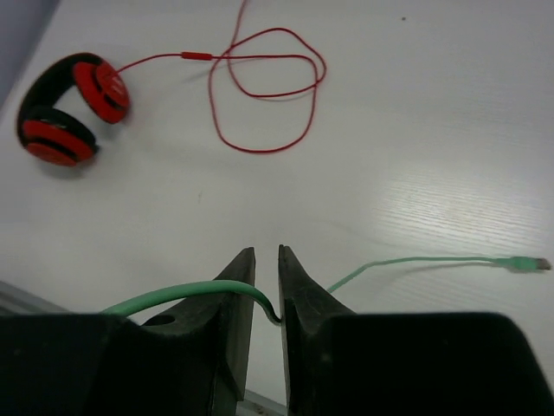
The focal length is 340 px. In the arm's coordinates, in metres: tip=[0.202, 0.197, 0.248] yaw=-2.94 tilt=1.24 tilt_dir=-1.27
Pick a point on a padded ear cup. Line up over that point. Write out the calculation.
Padded ear cup: at (56, 138)
Going straight down, the gripper lands at: (336, 301)
Error right in the picture ≈ -0.332 m
Error up in the picture ≈ 0.207 m
Picture right, in the arm's axes = (cos(yaw), sin(yaw)) = (cos(-2.94), sin(-2.94)) = (-0.980, -0.200)
Picture up, in the arm's axes = (-sin(yaw), cos(yaw)) = (0.200, -0.980)
Move = error right × picture right + error up × picture up = -0.332 × (-0.980, -0.200) + 0.207 × (0.200, -0.980) = (0.367, -0.136) m
Target = tip + move = (0.202, 0.197) + (0.367, -0.136) = (0.569, 0.061) m
Distance to move = √(0.367² + (-0.136)²) = 0.391 m
Lined up before moving (within 0.02 m)? 0.391 ≥ 0.02, so no
